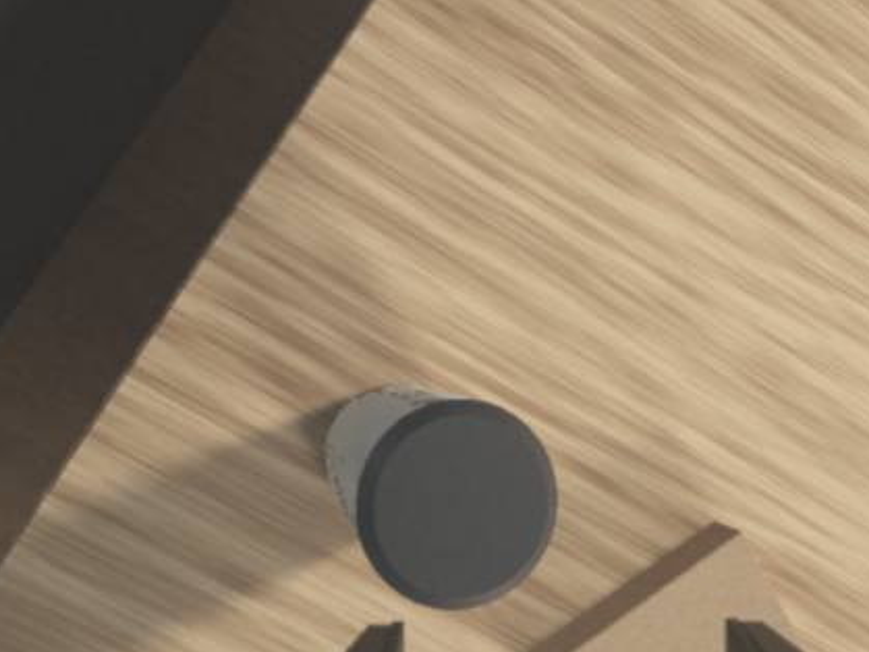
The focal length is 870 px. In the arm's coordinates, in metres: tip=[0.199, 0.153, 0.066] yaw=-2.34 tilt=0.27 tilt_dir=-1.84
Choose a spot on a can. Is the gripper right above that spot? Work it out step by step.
Can: pixel (442, 493)
Where the gripper would land: (423, 505)
Gap right in the image ≈ 0.006 m
Gap up in the image ≈ 0.003 m
Image right, in the arm's axes = (cos(yaw), sin(yaw)) = (cos(-2.34), sin(-2.34)) = (-0.696, -0.718)
Image up, in the arm's axes = (-sin(yaw), cos(yaw)) = (0.718, -0.696)
Move = gap right · image right + gap up · image up = 0.006 · (-0.696, -0.718) + 0.003 · (0.718, -0.696) = (-0.002, -0.006) m
Target = tip + move = (0.199, 0.153) + (-0.002, -0.006) = (0.197, 0.147) m
Length of the move = √((-0.002)² + (-0.006)²) = 0.006 m
Lined up (within 0.02 m)? 0.006 < 0.02, so yes
